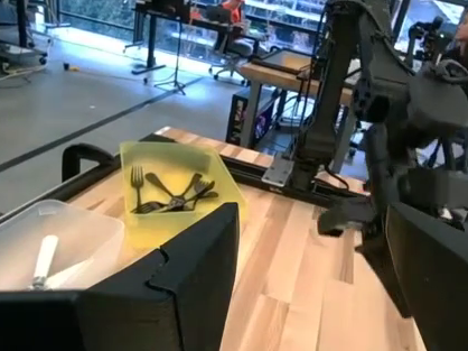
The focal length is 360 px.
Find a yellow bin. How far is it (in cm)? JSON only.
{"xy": [170, 159], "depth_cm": 75.7}
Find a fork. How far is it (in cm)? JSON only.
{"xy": [136, 176], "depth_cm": 69.1}
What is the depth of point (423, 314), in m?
0.09
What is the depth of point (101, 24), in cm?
467.5
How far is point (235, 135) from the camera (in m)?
2.64
